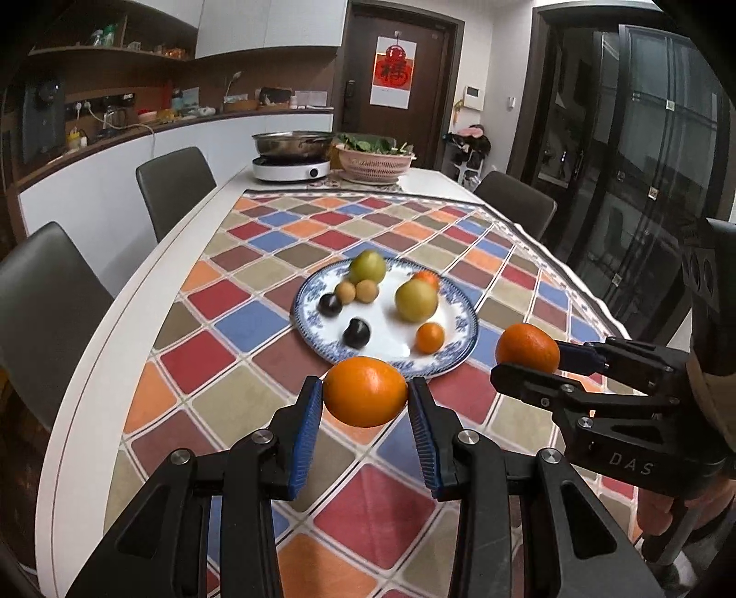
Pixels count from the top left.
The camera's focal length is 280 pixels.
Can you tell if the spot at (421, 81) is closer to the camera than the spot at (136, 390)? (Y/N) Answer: N
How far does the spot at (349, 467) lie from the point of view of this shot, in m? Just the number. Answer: 0.198
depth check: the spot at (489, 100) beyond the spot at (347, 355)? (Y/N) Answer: Y
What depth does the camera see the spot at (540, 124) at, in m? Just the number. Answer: 1.389
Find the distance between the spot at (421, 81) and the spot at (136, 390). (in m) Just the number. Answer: 2.713
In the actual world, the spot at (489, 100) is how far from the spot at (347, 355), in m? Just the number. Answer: 2.530
